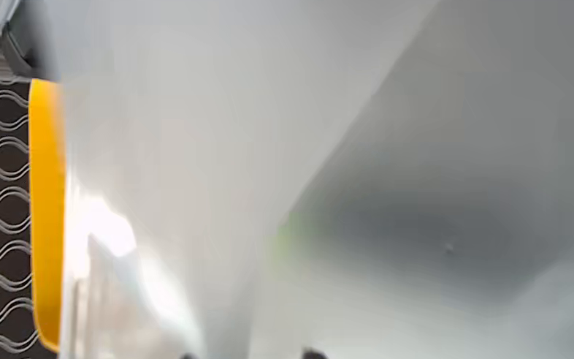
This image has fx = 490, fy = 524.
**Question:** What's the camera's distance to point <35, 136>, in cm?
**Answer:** I'd say 69.4 cm.

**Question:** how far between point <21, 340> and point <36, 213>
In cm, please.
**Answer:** About 19.8 cm, straight-line.

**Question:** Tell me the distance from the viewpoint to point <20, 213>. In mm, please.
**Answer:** 794 mm, roughly.

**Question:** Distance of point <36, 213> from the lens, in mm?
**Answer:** Around 686 mm.

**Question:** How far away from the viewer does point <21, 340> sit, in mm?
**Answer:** Depth: 756 mm.

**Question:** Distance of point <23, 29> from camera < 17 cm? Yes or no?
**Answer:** No

